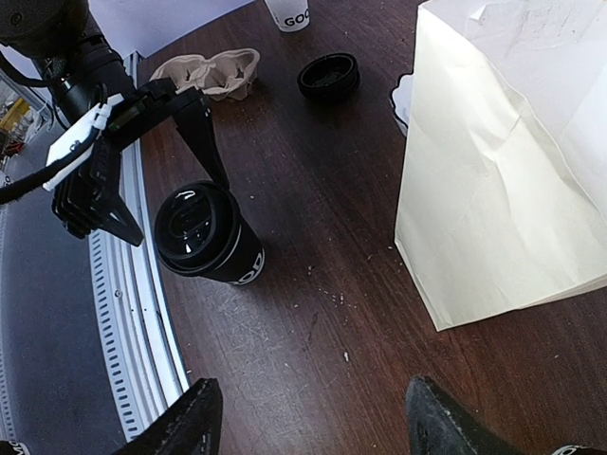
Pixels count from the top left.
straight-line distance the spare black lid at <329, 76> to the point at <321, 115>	6.7 centimetres
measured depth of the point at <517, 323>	27.9 centimetres
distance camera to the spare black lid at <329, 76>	43.9 centimetres
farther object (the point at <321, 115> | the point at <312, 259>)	the point at <321, 115>
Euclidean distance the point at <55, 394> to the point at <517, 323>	64.5 centimetres
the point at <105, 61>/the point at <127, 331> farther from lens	the point at <127, 331>
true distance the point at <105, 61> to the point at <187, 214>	14.6 centimetres
